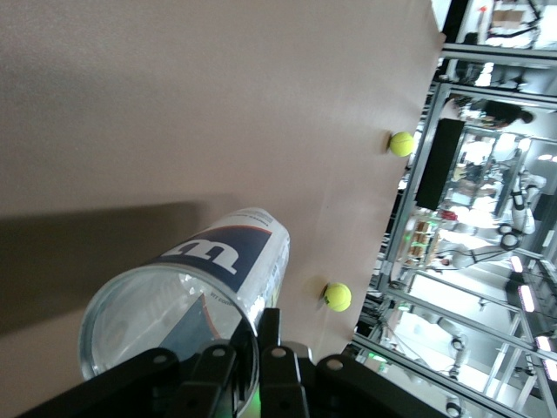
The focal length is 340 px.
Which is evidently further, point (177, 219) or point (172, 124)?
point (177, 219)

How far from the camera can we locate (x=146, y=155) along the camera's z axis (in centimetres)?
25.8

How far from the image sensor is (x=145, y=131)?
25.0 cm

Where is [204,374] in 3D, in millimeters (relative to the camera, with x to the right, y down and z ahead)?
(-23, 48, 100)

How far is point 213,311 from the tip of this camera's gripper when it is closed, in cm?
4.7

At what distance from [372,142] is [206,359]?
75.1 centimetres

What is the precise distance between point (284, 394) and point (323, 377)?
22mm

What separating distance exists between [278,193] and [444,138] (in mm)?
1576

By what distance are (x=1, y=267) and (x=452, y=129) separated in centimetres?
189.0

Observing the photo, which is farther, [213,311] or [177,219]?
[177,219]

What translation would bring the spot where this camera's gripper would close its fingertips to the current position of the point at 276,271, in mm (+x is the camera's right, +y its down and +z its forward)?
(8, -29, 25)

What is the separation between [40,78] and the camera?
182 mm

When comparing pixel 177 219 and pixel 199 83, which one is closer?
pixel 199 83

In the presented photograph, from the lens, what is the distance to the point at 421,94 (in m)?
1.154

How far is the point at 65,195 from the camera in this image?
21.3cm

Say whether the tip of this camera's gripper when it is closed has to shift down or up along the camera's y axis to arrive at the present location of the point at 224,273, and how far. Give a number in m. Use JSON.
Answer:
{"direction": "up", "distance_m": 0.038}

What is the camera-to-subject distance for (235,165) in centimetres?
36.0

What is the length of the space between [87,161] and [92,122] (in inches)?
1.01

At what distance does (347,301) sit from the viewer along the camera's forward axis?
2.672ft

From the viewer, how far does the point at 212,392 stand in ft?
0.293

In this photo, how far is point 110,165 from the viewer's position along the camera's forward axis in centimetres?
23.4

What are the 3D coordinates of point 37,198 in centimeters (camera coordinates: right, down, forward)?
(-14.5, -0.9, 20.0)

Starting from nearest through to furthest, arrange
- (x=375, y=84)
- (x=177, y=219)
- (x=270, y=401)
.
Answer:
(x=270, y=401)
(x=177, y=219)
(x=375, y=84)

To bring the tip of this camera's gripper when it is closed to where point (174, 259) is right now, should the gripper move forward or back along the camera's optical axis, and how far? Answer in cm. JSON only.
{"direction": "back", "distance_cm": 2.3}

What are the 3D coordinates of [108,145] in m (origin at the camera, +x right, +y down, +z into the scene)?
(-0.118, -0.046, 0.229)

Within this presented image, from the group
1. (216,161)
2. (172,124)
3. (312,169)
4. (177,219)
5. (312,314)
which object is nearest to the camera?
(172,124)

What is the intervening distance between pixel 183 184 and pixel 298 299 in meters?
0.439
